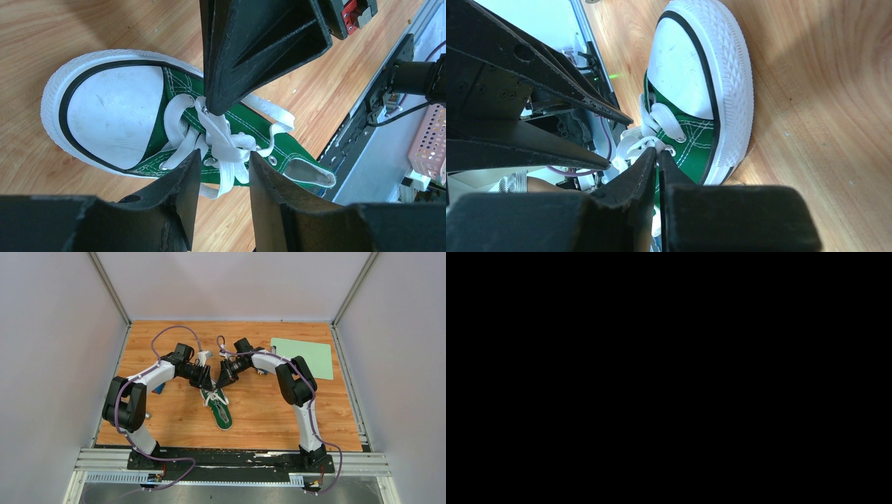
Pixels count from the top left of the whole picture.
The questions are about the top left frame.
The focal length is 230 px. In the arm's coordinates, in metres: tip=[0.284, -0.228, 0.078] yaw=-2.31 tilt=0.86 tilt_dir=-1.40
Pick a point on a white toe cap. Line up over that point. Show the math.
White toe cap: at (113, 115)
Going straight down, the gripper lands at: (216, 150)
Offset right in the picture ~ -0.060 m
Offset up in the picture ~ 0.028 m
Picture right, in the arm's axes = (cos(yaw), sin(yaw)) = (cos(-2.31), sin(-2.31)) = (-0.674, -0.739)
Picture up, in the arm's axes = (-sin(yaw), cos(yaw)) = (0.739, -0.674)
Move = offset right * picture right + offset up * picture up = -0.060 * (-0.674, -0.739) + 0.028 * (0.739, -0.674) = (0.061, 0.025) m
Target = tip + move = (0.284, -0.228) + (0.061, 0.025) = (0.345, -0.203) m
Length of the move = sqrt(0.061**2 + 0.025**2) = 0.066 m
Lined up to begin with (within 0.02 m)? 0.066 >= 0.02, so no
